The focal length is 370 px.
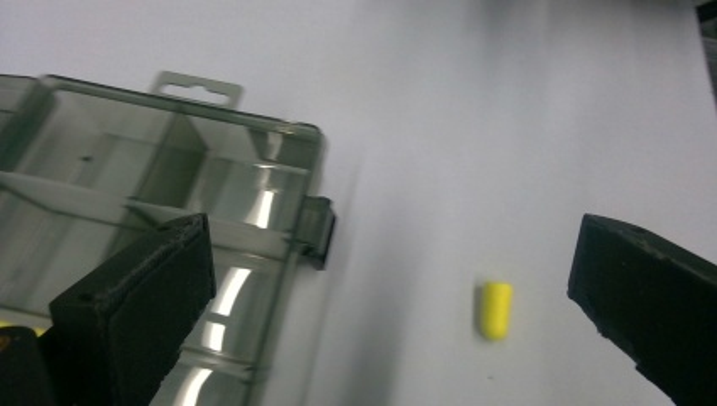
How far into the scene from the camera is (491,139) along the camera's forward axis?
0.211 m

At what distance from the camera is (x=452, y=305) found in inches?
6.84

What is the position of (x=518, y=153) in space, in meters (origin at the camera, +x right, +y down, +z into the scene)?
(0.091, -0.029, 0.208)

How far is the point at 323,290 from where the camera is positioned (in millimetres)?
173

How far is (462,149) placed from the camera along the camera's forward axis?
207mm

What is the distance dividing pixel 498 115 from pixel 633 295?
0.539 ft

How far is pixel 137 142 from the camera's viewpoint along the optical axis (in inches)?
7.71

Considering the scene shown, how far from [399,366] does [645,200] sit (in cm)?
16.3

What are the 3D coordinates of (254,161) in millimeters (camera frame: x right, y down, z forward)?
(-55, -22, 192)

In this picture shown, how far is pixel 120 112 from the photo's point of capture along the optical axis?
172 mm

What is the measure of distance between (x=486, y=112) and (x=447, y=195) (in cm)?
6.2

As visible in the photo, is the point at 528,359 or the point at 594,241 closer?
the point at 594,241

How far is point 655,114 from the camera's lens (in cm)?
22.4

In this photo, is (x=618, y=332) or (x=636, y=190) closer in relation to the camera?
(x=618, y=332)

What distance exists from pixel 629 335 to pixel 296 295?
130 mm

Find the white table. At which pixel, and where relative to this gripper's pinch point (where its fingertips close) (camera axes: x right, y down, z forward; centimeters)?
(508, 102), offset (8.1, -6.9, 10.8)

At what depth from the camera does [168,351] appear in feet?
0.226

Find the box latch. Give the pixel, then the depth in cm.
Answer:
(315, 230), 15.2 cm

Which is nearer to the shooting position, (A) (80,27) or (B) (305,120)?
(B) (305,120)
